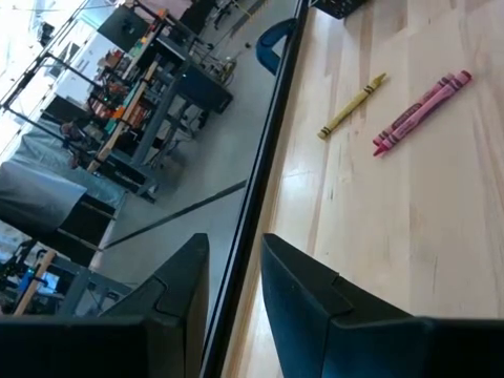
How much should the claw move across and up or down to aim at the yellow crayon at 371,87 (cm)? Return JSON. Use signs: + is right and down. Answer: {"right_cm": 16.3, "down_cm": -3.7}
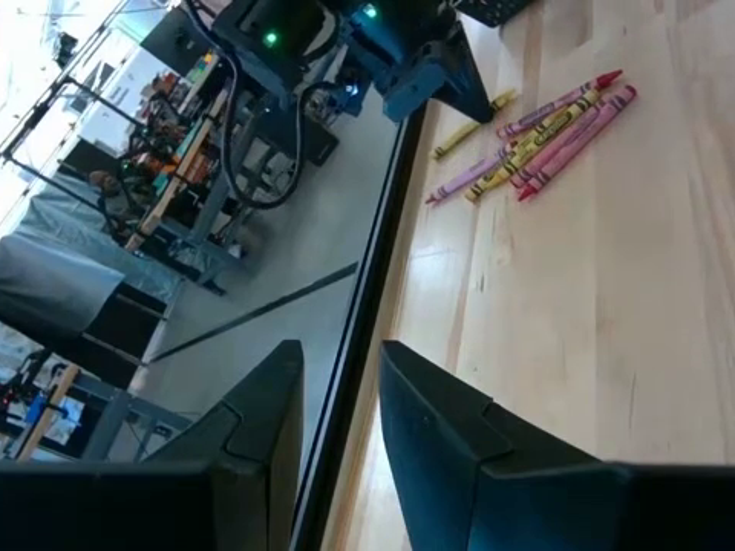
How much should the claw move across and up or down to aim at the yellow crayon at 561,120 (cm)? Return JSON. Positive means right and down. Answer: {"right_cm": 17.2, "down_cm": -4.3}
